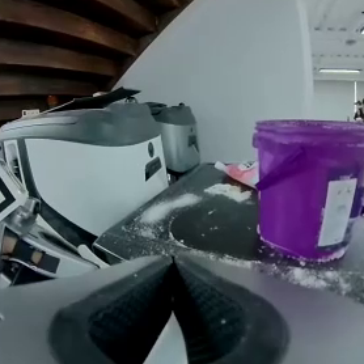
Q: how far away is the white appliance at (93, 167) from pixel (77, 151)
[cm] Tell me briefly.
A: Estimated: 5.7 cm.
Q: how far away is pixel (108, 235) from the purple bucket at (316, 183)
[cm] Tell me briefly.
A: Estimated: 29.7 cm.
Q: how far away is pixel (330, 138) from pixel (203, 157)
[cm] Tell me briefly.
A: Estimated: 154.4 cm.
